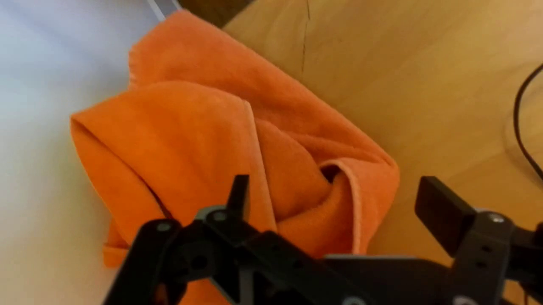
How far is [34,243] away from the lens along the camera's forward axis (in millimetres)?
370

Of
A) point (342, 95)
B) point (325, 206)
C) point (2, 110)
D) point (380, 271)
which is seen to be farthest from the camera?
point (2, 110)

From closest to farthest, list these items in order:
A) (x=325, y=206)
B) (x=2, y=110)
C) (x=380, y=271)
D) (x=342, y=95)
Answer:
(x=380, y=271)
(x=325, y=206)
(x=342, y=95)
(x=2, y=110)

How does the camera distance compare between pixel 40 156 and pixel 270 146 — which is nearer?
pixel 270 146

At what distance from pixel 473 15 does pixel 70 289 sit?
0.519m

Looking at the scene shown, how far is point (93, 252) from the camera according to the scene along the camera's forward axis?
416mm

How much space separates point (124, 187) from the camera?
29.2 cm

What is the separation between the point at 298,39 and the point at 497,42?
0.598ft

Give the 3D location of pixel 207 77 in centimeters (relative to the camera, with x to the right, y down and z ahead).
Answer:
(-6.9, -8.0, 32.7)

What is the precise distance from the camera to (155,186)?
29.3 centimetres

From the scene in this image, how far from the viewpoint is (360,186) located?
0.242m

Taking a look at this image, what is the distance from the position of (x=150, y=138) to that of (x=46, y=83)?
354mm

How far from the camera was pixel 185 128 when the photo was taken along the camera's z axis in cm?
29.0

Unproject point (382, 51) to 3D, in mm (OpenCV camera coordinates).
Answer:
(108, -101, 308)

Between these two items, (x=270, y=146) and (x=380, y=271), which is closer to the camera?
(x=380, y=271)

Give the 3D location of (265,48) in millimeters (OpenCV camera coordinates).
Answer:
(-8, -114, 335)

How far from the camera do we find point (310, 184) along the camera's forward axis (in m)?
0.266

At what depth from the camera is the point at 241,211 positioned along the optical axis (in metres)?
0.125

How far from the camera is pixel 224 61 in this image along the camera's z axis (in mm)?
323

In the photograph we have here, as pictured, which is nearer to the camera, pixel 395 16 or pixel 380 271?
pixel 380 271

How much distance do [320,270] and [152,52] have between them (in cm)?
32.8

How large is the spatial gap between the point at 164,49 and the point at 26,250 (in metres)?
0.282

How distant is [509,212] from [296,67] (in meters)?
0.255
